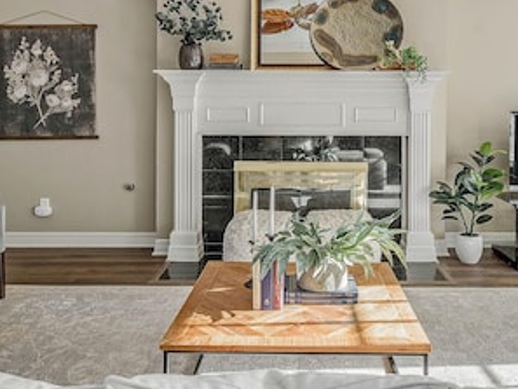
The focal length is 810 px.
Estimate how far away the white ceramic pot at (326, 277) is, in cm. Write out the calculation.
Endpoints: (298, 280), (348, 278)
True size ≈ 19.5 cm
Size in the image = √((348 − 298)² + (280 − 278)²) = 50 px
Depth = focal length × true size ÷ size in the image = 810 × 19.5 ÷ 50 = 315.9 cm
